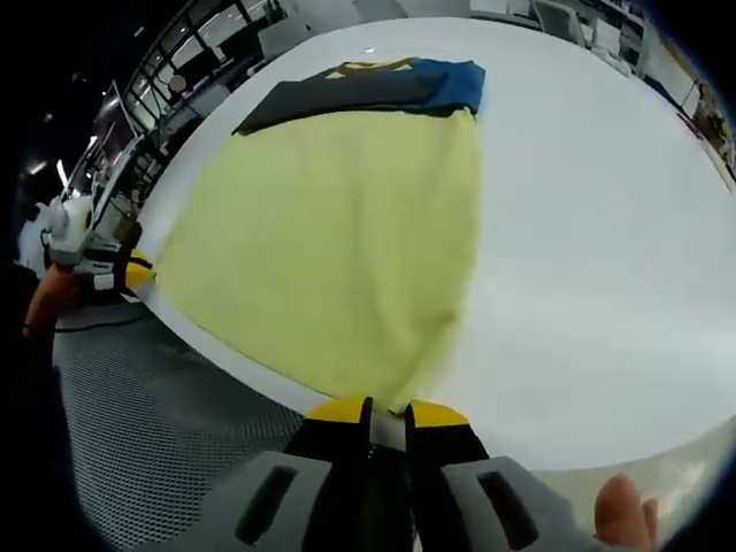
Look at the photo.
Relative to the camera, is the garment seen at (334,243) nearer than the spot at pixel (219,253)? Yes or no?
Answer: Yes
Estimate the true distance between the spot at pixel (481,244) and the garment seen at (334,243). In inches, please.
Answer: My estimate is 3.7in.
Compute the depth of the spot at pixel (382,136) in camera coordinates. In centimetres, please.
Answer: 18.5cm.
